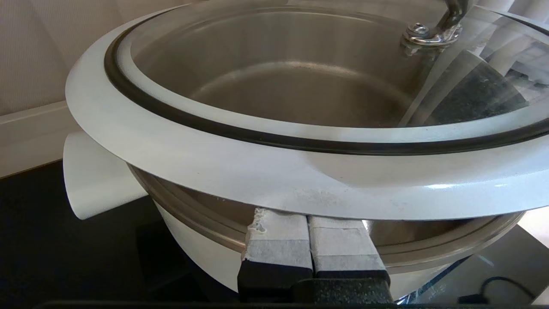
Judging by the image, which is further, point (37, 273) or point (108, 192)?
point (37, 273)

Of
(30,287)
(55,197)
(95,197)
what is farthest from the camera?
(55,197)

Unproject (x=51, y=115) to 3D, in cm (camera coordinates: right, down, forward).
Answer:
(-27.7, -5.4, 34.2)

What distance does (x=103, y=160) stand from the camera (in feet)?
0.64

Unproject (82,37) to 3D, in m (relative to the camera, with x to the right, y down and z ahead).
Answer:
(-0.218, -0.137, 0.311)

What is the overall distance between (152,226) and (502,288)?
0.32m

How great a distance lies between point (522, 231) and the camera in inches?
10.86

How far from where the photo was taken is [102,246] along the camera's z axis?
0.825ft

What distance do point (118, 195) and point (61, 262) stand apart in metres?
0.11

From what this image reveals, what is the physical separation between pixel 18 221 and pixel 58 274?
0.270ft

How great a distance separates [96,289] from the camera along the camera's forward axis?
22.6 centimetres

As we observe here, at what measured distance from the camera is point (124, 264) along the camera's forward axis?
0.791 ft

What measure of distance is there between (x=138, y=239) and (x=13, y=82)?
23.3 cm

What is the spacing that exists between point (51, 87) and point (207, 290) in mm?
303

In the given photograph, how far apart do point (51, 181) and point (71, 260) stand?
0.11 metres

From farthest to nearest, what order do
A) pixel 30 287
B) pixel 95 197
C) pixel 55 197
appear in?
pixel 55 197 → pixel 30 287 → pixel 95 197

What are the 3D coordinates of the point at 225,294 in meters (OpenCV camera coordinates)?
(-0.041, 0.111, 0.227)

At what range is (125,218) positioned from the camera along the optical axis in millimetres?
271

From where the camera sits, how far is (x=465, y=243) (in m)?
0.13

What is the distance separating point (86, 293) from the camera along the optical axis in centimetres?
22.4

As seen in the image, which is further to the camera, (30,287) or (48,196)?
(48,196)

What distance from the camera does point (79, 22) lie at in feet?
0.99
